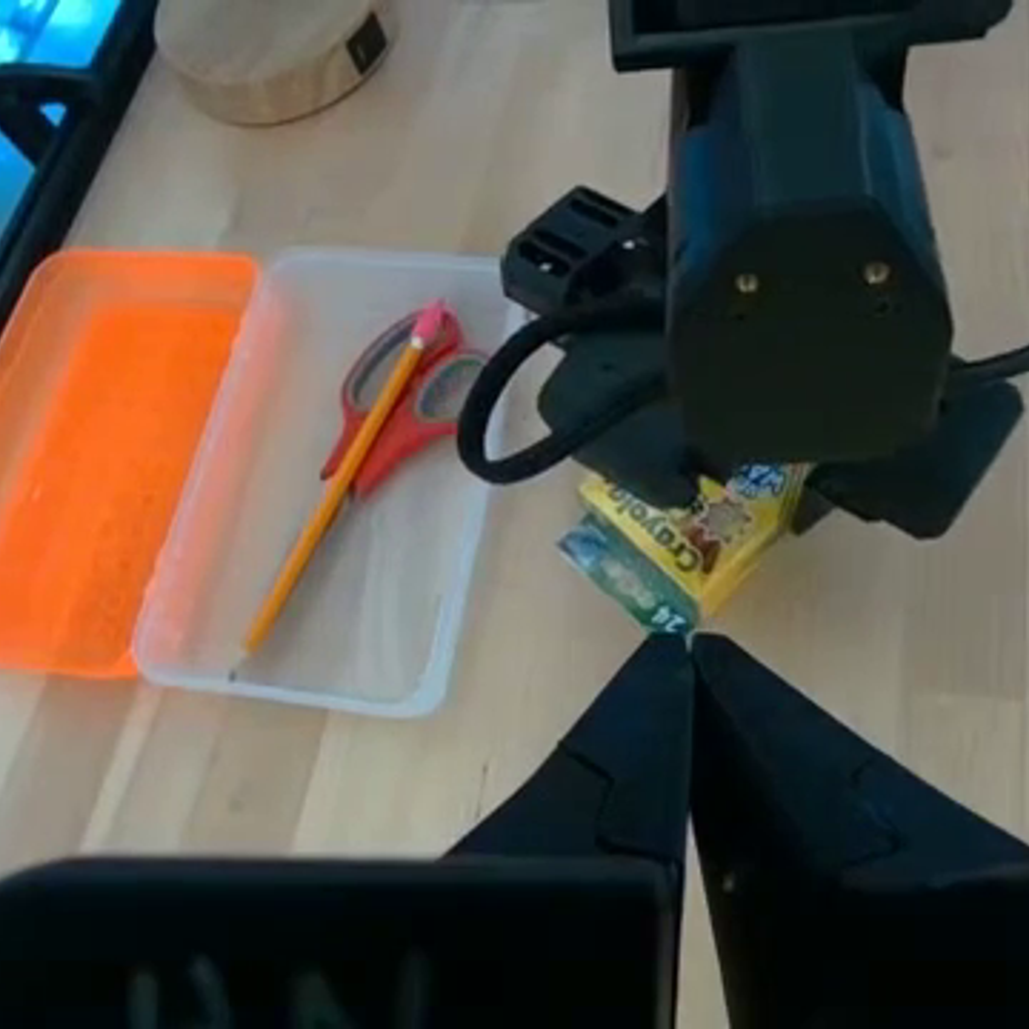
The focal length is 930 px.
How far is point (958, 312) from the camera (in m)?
0.43
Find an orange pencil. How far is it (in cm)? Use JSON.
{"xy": [315, 527], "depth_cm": 41.5}
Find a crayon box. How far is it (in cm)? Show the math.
Pixel: (687, 544)
Edges: (571, 560), (770, 546)
Size in pixels = √((770 - 571)² + (560 - 546)²) = 199 px
True size ≈ 8.4 cm
Distance = focal length · true size / size in pixels = 930 · 8.4 / 199 = 39.3 cm
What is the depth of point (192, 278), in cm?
49.5
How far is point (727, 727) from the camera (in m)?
0.08
